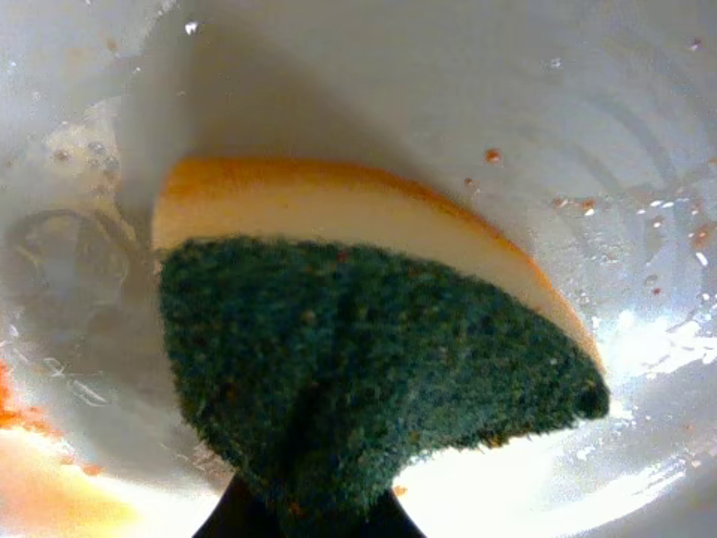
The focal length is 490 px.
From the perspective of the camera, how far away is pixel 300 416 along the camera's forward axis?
0.226 feet

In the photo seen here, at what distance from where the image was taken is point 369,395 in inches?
2.72

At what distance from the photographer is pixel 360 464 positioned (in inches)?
2.66

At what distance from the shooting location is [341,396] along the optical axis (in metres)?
0.068
